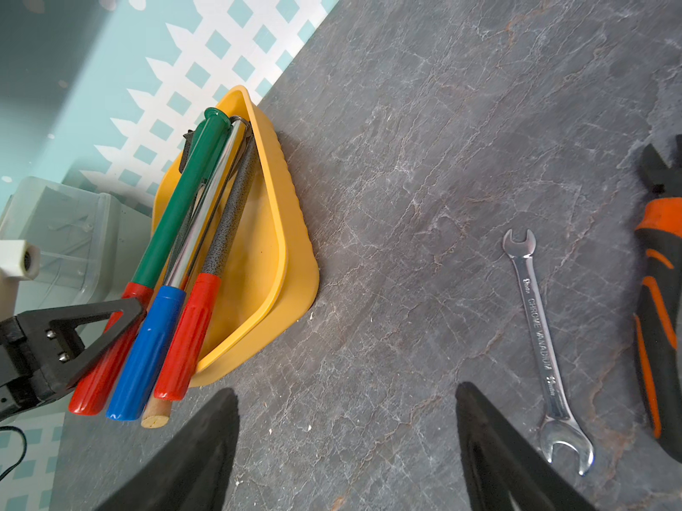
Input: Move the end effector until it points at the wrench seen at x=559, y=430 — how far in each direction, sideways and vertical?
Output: 124 millimeters to the right, then 74 millimeters down.
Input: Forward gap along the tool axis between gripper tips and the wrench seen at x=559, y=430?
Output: 42 millimeters.
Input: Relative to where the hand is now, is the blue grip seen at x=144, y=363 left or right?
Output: Left.
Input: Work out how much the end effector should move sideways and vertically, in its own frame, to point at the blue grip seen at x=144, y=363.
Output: 181 millimeters to the left, then 114 millimeters down.
